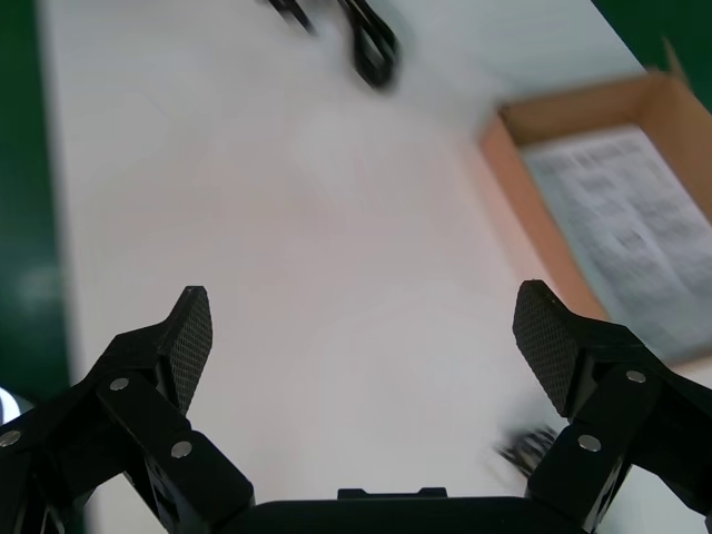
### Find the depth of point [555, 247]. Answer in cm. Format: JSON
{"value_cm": 38.0}

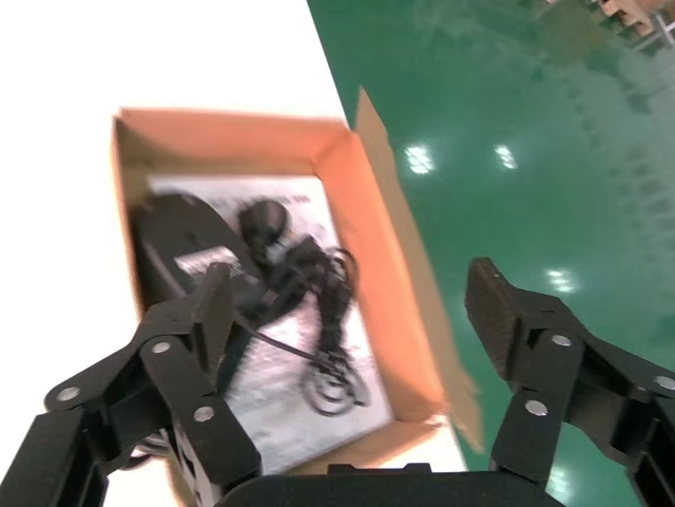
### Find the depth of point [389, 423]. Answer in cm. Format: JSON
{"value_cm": 36.7}

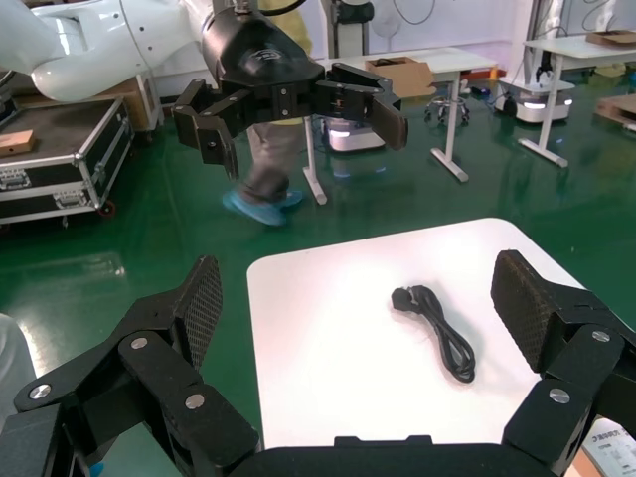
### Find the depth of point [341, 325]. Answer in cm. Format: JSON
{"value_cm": 72.9}

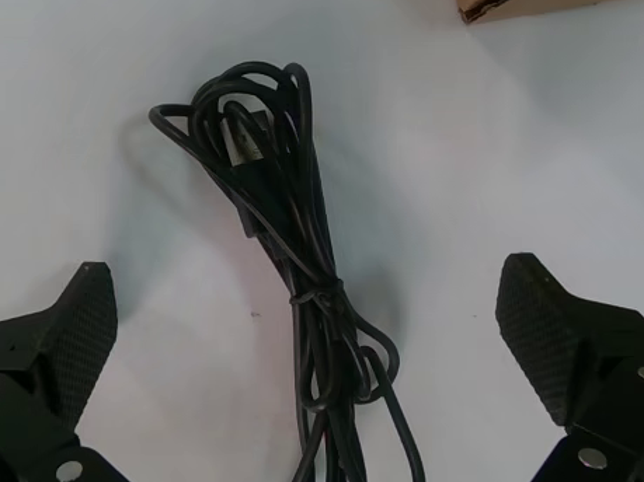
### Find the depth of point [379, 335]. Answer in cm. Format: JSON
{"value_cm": 17.6}

